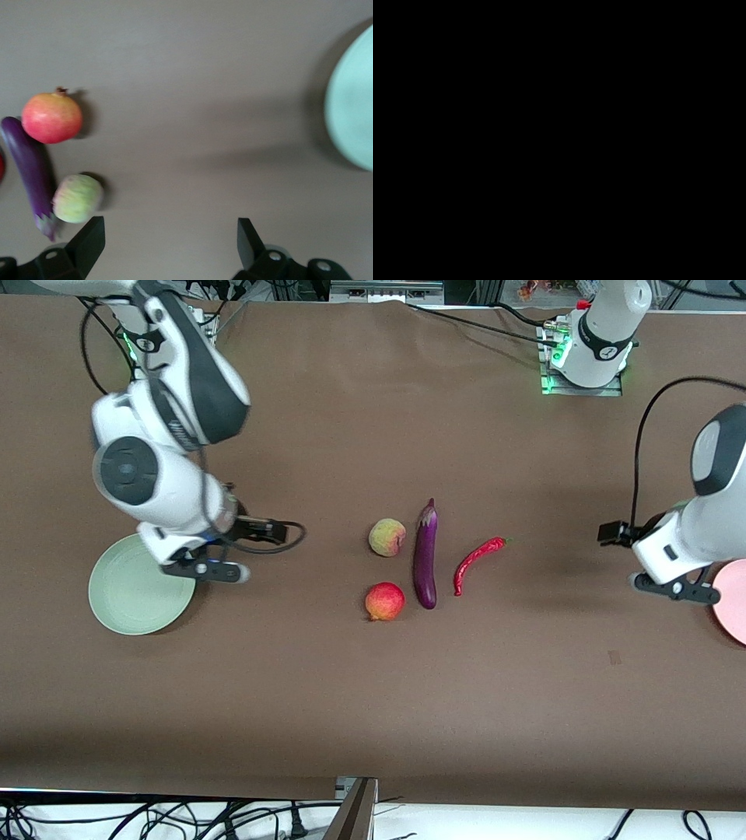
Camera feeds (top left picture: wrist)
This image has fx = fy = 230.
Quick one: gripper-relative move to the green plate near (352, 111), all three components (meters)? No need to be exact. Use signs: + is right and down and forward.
(+0.25, -0.08, +0.16)
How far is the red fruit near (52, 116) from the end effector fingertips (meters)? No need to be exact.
0.25
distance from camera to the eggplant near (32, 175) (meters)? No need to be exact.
0.38
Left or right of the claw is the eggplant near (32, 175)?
left
